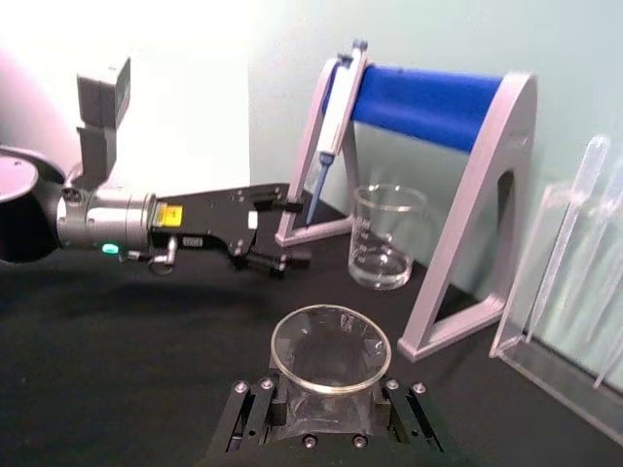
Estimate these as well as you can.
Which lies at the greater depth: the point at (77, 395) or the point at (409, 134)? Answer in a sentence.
That's the point at (409, 134).
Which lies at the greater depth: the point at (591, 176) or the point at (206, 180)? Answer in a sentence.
That's the point at (206, 180).
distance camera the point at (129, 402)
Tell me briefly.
32.7 centimeters.
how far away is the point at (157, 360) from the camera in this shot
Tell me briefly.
Around 37.1 centimeters.
